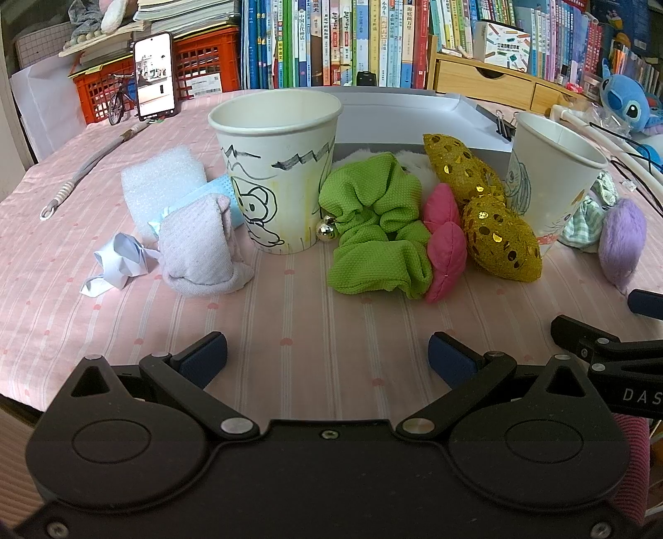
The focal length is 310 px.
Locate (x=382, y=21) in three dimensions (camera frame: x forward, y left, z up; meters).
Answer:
(0.465, -0.104, 0.470)

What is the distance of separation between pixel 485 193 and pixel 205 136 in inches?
12.87

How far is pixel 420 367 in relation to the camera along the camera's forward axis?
0.467 ft

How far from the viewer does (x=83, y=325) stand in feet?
0.497

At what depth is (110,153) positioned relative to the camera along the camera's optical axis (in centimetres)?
34.6

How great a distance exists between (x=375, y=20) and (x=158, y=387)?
661 mm

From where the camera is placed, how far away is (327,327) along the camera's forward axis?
160 mm

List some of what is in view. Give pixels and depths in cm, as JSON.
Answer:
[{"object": "mouse cup", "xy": [276, 166], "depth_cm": 14.8}, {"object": "green scrunchie", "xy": [373, 232], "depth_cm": 16.4}, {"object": "lilac sock", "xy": [197, 249], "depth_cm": 15.1}, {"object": "gold sequin bow", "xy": [497, 241], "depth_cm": 15.4}, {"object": "counter", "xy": [290, 315], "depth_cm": 16.6}, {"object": "pink cushion", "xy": [446, 249], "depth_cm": 14.5}]

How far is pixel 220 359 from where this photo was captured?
0.135 meters

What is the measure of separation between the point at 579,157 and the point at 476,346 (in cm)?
12.8

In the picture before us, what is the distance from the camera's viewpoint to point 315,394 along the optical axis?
0.439 feet

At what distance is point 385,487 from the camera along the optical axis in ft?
0.139

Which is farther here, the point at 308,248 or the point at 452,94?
the point at 452,94

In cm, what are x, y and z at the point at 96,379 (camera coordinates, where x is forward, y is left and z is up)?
(7.0, 7.2, -3.6)

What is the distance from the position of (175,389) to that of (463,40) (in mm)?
746

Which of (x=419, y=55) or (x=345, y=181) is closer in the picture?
(x=345, y=181)

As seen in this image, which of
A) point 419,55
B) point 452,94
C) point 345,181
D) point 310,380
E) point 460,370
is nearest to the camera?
point 460,370

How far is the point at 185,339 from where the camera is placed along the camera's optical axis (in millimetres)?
152
